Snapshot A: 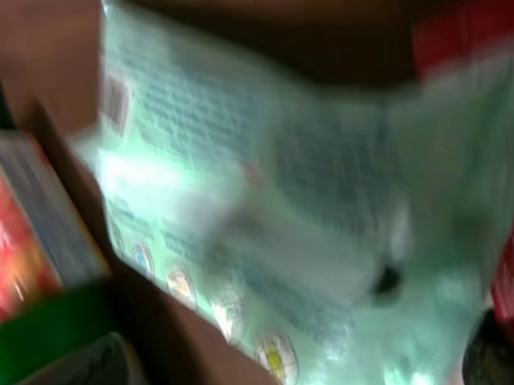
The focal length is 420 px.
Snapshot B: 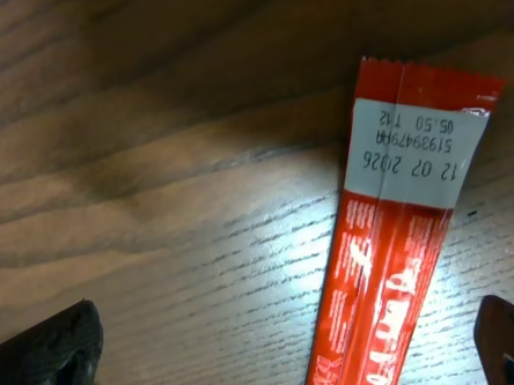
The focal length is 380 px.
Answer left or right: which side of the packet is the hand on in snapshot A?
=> right
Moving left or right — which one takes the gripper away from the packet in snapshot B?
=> left
